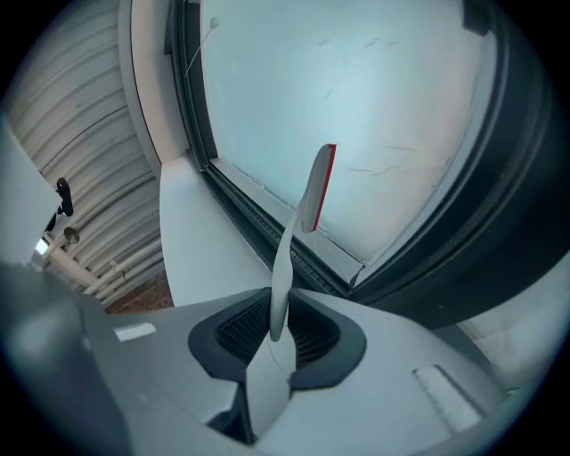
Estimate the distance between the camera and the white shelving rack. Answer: Not in frame.
Estimate depth: the spot at pixel 329,306. Answer: Approx. 0.069 m.
